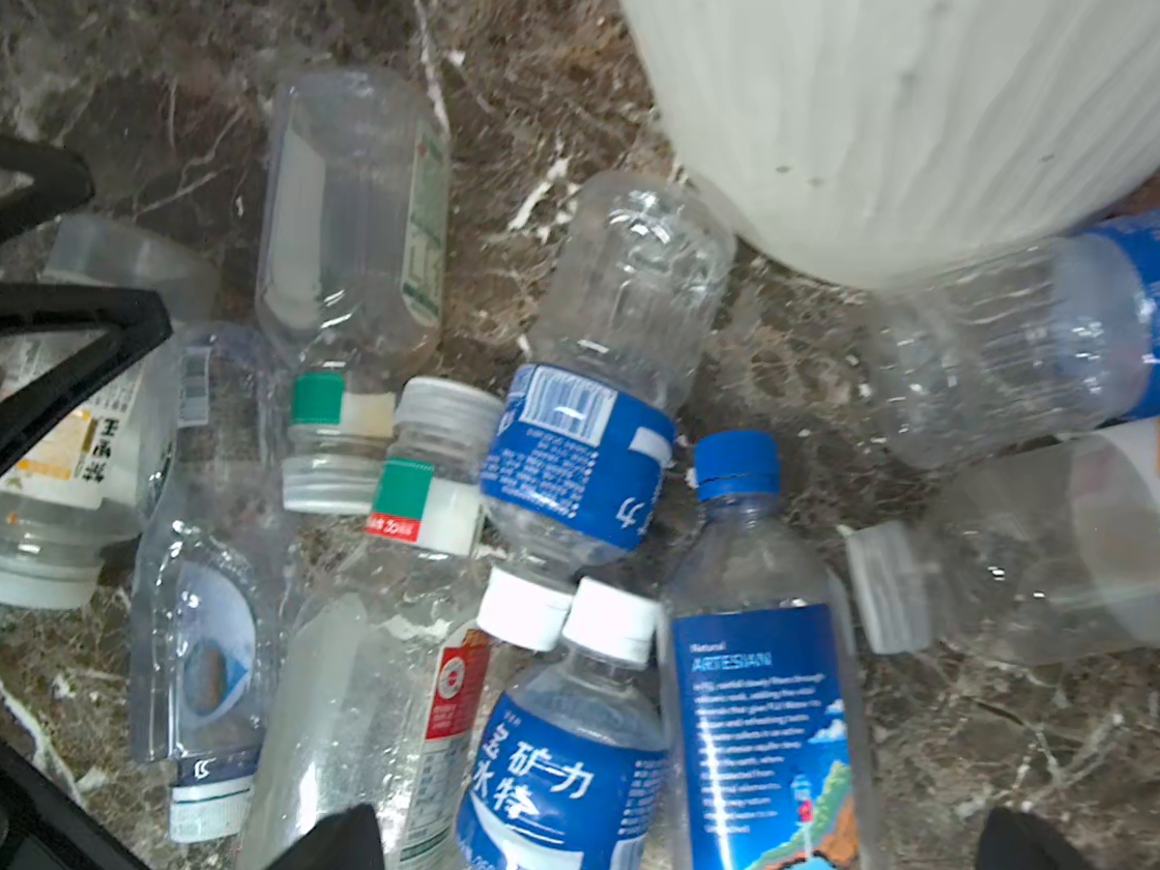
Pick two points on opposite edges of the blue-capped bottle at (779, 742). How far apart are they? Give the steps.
Actual span ~ 5.9 cm
Edges: (674, 750), (869, 737)
Span in pixels = sqrt((869 - 674)**2 + (750 - 737)**2) = 195 px
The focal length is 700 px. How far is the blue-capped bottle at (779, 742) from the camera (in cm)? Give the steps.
Depth = focal length * actual span / span in pixels = 700 * 5.9 / 195 = 21.2 cm
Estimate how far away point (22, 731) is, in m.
0.314
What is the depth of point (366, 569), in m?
0.254
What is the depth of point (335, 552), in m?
0.307
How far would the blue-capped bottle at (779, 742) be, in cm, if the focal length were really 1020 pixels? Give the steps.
Depth = focal length * actual span / span in pixels = 1020 * 5.9 / 195 = 30.9 cm
